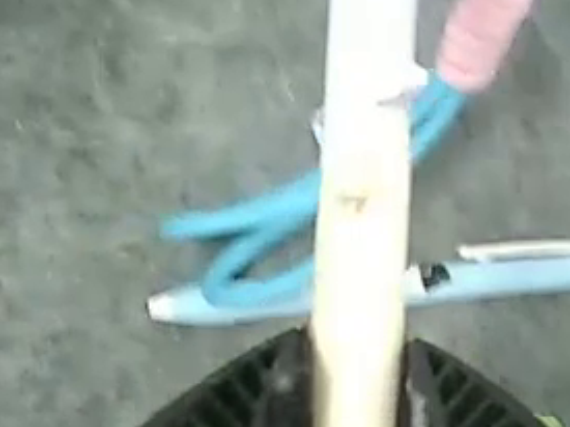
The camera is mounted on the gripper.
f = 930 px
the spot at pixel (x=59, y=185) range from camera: 25.4 cm
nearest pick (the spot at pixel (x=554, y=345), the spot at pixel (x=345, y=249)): the spot at pixel (x=345, y=249)
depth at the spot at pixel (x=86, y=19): 25.7 cm
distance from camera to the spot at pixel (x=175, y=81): 25.9 cm
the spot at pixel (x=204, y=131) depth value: 26.0 cm
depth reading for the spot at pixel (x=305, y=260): 26.2 cm
